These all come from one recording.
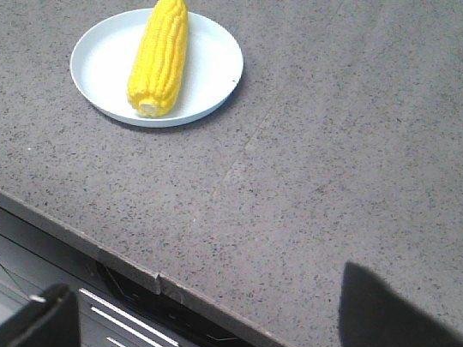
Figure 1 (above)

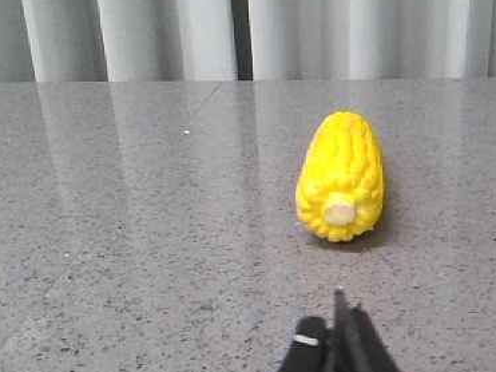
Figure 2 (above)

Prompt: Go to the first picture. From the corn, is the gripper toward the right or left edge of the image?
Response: right

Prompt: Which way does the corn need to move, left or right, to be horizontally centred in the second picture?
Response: left

